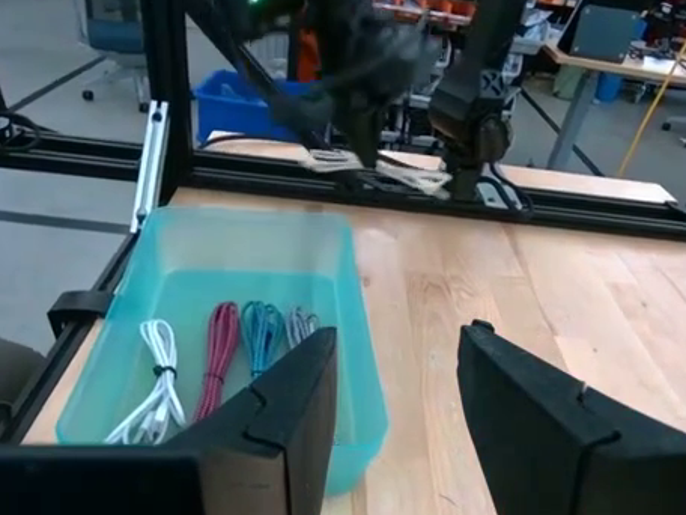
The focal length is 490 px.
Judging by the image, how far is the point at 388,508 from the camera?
31.0 centimetres

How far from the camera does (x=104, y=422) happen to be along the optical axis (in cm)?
32.5

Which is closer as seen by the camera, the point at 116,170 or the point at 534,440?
the point at 534,440

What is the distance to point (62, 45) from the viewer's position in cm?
365.9

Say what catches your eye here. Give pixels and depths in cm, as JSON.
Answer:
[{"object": "teal tray", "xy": [346, 271], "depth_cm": 46.5}]

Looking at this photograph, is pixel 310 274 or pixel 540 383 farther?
pixel 310 274

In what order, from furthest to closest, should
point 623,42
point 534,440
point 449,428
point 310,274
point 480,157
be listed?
point 623,42 → point 480,157 → point 310,274 → point 449,428 → point 534,440

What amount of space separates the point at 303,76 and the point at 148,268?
2252 millimetres

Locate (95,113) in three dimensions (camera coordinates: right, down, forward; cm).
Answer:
(-143.9, -83.6, 282.2)

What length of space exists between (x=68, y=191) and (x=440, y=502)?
2272 millimetres

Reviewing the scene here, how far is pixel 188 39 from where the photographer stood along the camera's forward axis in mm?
527

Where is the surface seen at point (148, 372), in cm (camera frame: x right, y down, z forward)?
(-15.1, 8.9, 37.5)

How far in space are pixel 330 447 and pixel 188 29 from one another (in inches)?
21.63

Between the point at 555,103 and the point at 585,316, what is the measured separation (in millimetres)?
3945

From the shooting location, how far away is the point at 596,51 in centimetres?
193.5

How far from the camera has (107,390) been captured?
1.088 feet

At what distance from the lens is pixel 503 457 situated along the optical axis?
80 mm

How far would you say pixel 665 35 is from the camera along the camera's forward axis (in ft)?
8.443
